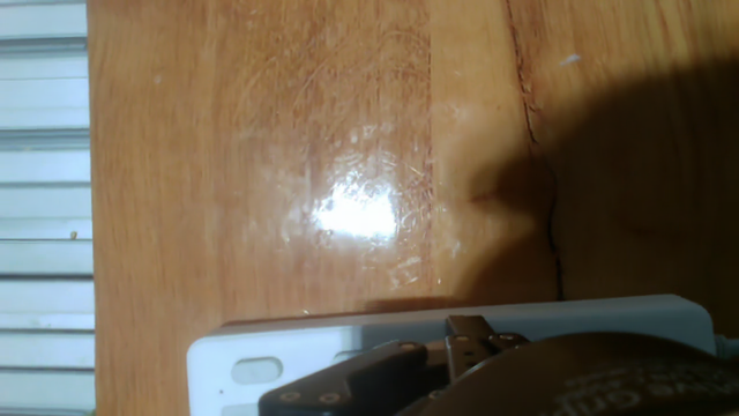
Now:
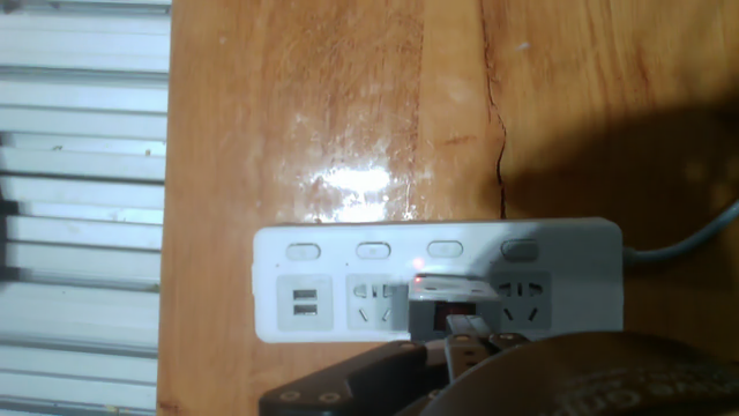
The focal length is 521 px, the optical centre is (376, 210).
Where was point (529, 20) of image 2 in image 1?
[576, 22]
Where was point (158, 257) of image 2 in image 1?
[92, 380]
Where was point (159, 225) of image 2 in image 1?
[93, 336]
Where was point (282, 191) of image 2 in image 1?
[251, 278]
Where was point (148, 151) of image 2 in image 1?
[74, 234]
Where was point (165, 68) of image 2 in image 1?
[86, 123]
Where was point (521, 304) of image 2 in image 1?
out of view
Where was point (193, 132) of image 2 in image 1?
[127, 206]
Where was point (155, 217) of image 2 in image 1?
[89, 323]
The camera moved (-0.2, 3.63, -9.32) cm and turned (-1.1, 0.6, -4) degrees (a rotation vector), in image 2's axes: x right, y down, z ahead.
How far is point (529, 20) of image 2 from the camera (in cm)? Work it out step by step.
Same point in image 1: (576, 22)
Lens distortion: small
With the camera's turn undone = (576, 22) rotated by (1.1, -0.6, 4) degrees = (584, 26)
Shift in x = 584 - 529 = 55 px
Pixels from centre = 584 - 376 = 208 px
Depth = (focal length * move right - pixels from centre * move ahead) / shift = (521 * (-0.2) - 208 * (-9.32)) / 55 = (-104.2 - (-1938.56)) / 55 = 1834.36 / 55 = 33.4 cm
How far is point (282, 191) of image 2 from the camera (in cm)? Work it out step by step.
Same point in image 1: (251, 278)
Lens distortion: small
With the camera's turn undone = (251, 278) rotated by (1.1, -0.6, 4) degrees = (241, 259)
Shift in y = 259 - 191 = 68 px
Pixels from centre = 259 - 210 = 49 px
Depth = (focal length * move down - pixels from centre * move ahead) / shift = (521 * 3.63 - 49 * (-9.32)) / 68 = (1891.23 - (-456.68)) / 68 = 2347.91 / 68 = 34.5 cm
